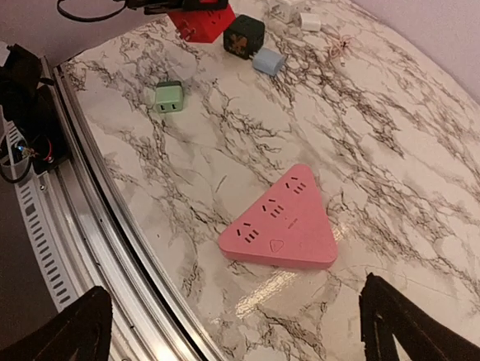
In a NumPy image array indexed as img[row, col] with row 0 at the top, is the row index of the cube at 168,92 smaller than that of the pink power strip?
yes
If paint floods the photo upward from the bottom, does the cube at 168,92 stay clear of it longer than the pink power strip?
yes
